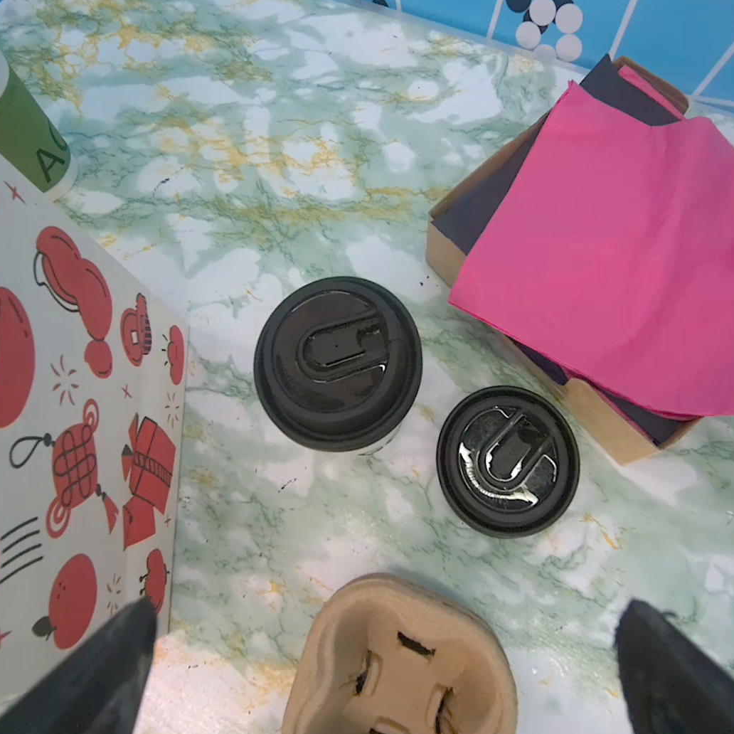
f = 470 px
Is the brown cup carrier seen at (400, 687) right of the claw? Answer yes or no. yes
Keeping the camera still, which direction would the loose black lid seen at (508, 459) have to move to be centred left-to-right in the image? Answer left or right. left
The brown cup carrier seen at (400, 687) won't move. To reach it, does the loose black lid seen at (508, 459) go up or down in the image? down
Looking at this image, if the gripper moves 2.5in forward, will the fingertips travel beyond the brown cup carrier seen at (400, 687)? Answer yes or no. no
